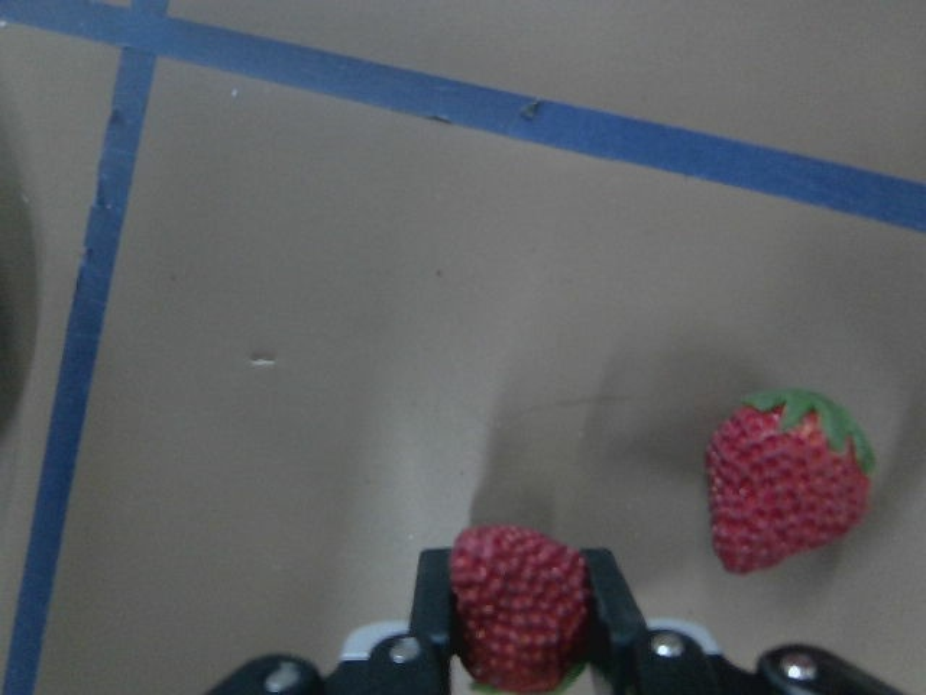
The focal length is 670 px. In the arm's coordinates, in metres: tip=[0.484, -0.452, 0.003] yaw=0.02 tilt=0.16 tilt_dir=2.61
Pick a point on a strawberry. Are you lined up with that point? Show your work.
Strawberry: pixel (789, 459)
Where the gripper would land: (516, 591)
Gap right in the image ~ 0.055 m
Gap up in the image ~ 0.036 m
Image right, in the arm's axes = (cos(yaw), sin(yaw)) = (cos(0.02), sin(0.02)) = (1.000, 0.020)
Image up, in the arm's axes = (-sin(yaw), cos(yaw)) = (-0.020, 1.000)
Move = gap right * image right + gap up * image up = 0.055 * (1.000, 0.020) + 0.036 * (-0.020, 1.000) = (0.054, 0.037) m
New position = tip + move = (0.484, -0.452) + (0.054, 0.037) = (0.538, -0.415) m
Distance to move = sqrt(0.054**2 + 0.037**2) = 0.065 m
Lined up (within 0.02 m)? 0.065 >= 0.02, so no
